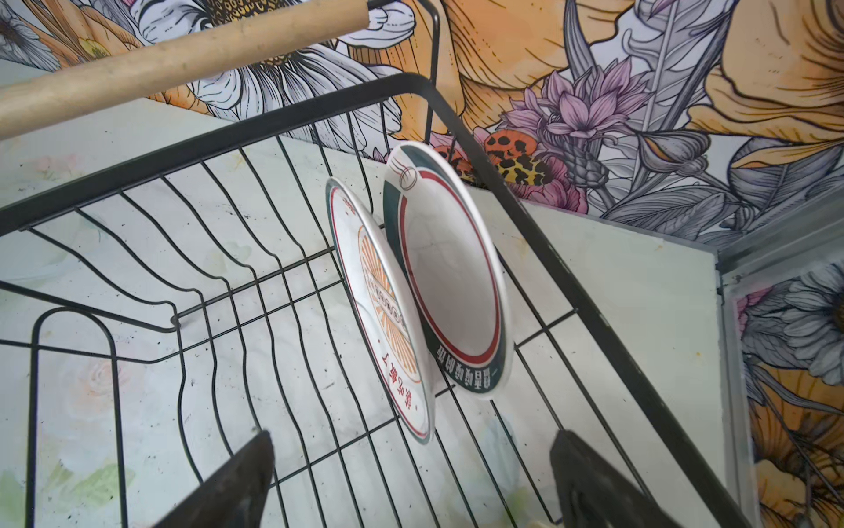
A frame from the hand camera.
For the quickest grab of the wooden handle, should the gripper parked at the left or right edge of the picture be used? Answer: Left.
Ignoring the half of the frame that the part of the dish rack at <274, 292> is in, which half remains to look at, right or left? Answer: Right.
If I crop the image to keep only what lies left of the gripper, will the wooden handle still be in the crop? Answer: Yes.
